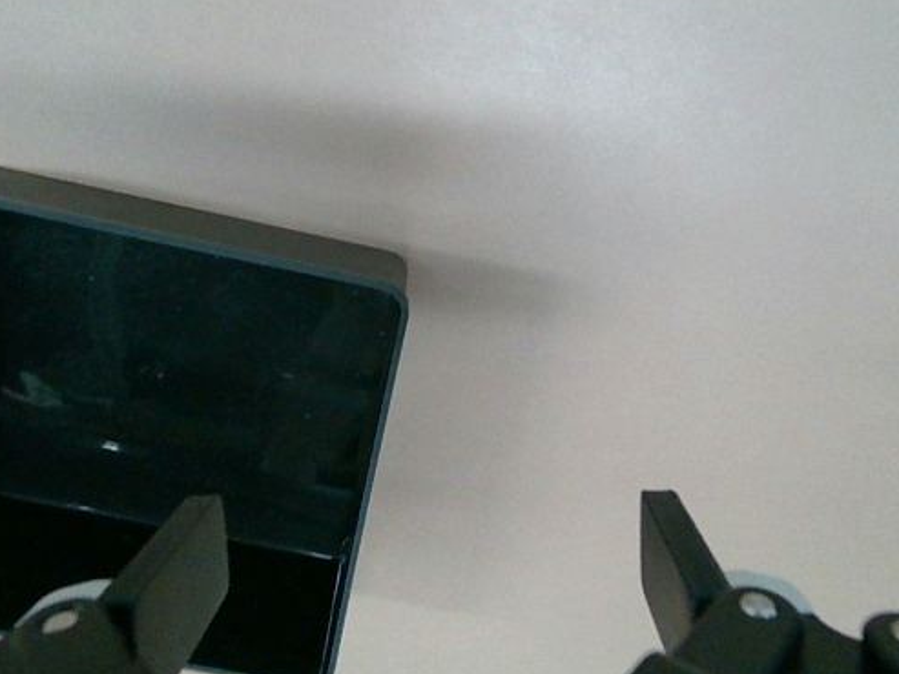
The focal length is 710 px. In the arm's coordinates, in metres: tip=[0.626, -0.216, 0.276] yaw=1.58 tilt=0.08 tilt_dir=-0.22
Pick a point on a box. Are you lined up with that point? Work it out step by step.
Box: at (108, 354)
Going straight down, the gripper lands at: (467, 255)
Error right in the picture ≈ -0.224 m
Error up in the picture ≈ -0.058 m
Picture right, in the arm's axes = (cos(yaw), sin(yaw)) = (cos(1.58), sin(1.58)) = (-0.009, 1.000)
Picture up, in the arm's axes = (-sin(yaw), cos(yaw)) = (-1.000, -0.009)
Move = error right × picture right + error up × picture up = -0.224 × (-0.009, 1.000) + (-0.058) × (-1.000, -0.009) = (0.060, -0.223) m
Goal = tip + move = (0.626, -0.216) + (0.060, -0.223) = (0.686, -0.439) m
Distance to move = √(0.060² + (-0.223)²) = 0.231 m
Lined up (within 0.02 m)? 0.231 ≥ 0.02, so no
